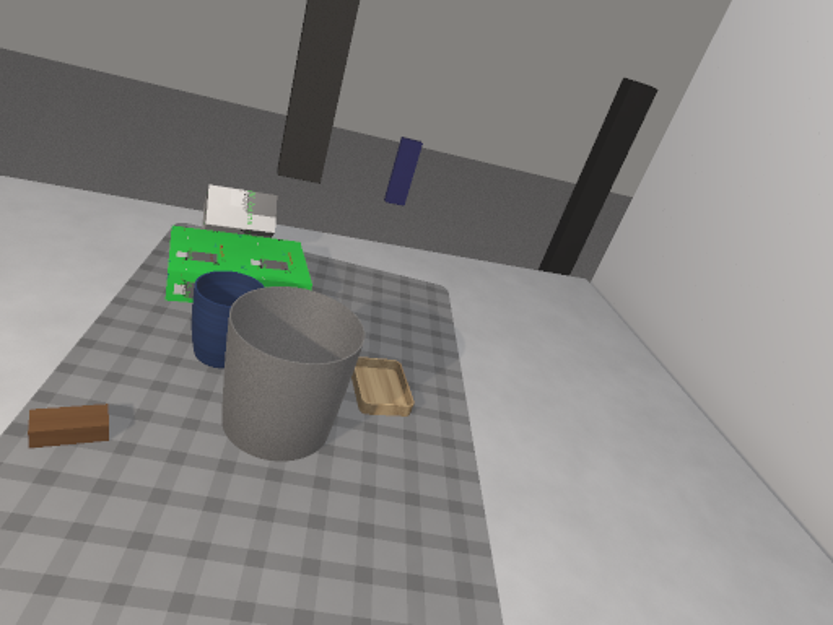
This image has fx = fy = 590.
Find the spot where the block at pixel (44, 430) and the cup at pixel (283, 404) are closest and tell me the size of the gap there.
77 mm
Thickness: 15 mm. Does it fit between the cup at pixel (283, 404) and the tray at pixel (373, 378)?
yes
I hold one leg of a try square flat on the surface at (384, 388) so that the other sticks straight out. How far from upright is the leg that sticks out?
0 deg
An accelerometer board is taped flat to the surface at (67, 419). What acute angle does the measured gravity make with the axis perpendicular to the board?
0 deg
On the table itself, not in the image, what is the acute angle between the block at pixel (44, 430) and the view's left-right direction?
26 deg
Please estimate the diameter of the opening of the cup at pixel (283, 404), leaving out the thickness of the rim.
96 mm
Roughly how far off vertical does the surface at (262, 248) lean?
90 deg
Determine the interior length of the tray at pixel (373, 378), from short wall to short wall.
63 mm
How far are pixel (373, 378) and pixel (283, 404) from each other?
159 mm
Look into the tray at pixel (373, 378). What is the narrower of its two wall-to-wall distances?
46 mm
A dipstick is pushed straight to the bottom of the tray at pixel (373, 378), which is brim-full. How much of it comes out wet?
10 mm
